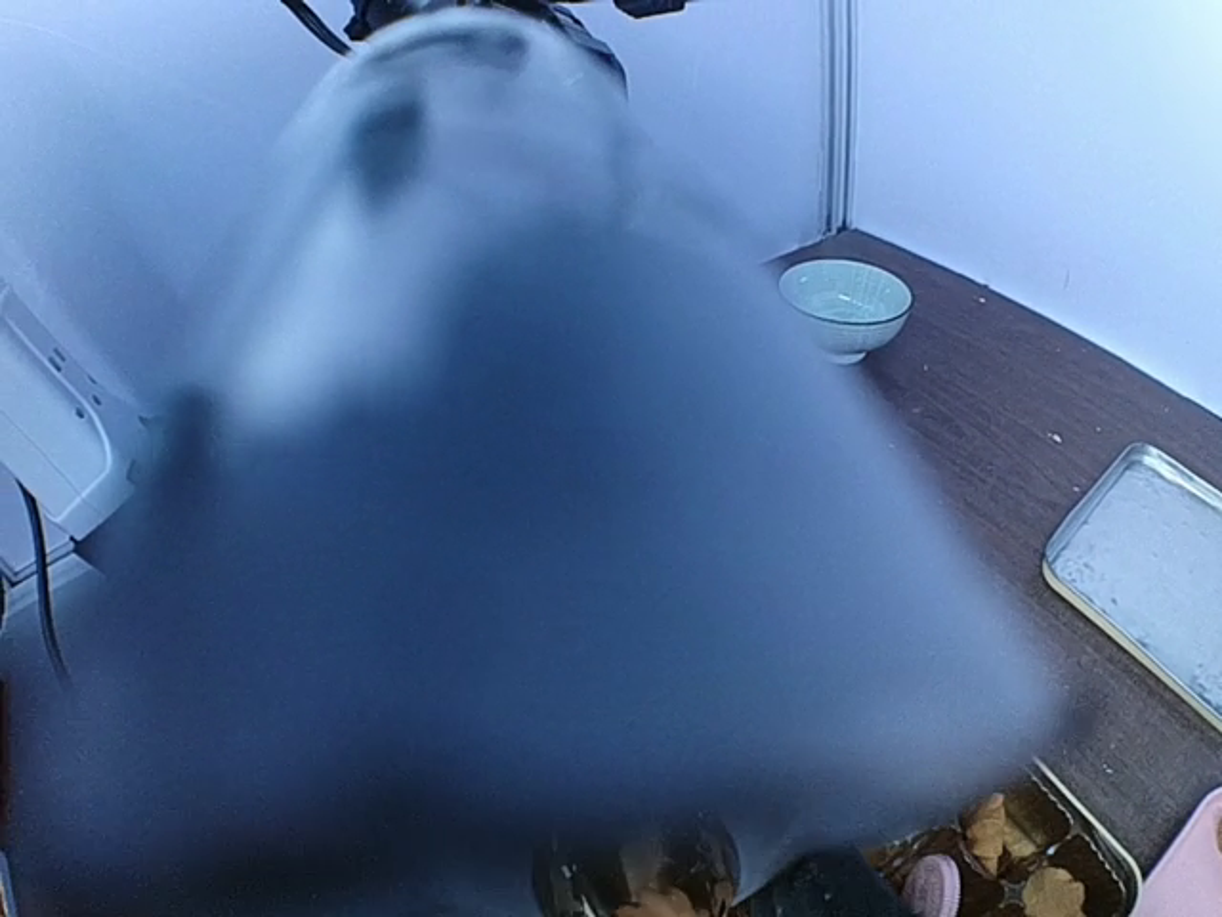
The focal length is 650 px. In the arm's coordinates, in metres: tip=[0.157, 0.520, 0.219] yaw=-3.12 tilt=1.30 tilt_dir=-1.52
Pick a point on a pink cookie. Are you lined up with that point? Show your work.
Pink cookie: pixel (930, 889)
Spot straight below the gripper: below the picture
Error right in the picture ≈ 0.097 m
Error up in the picture ≈ 0.004 m
Picture right, in the arm's axes = (cos(yaw), sin(yaw)) = (cos(-3.12), sin(-3.12)) = (-1.000, -0.022)
Picture up, in the arm's axes = (-sin(yaw), cos(yaw)) = (0.022, -1.000)
Move = error right × picture right + error up × picture up = 0.097 × (-1.000, -0.022) + 0.004 × (0.022, -1.000) = (-0.097, -0.006) m
New position = tip + move = (0.157, 0.520) + (-0.097, -0.006) = (0.060, 0.514) m
Distance to move = √((-0.097)² + (-0.006)²) = 0.097 m
Lined up (within 0.02 m)? 0.097 ≥ 0.02, so no
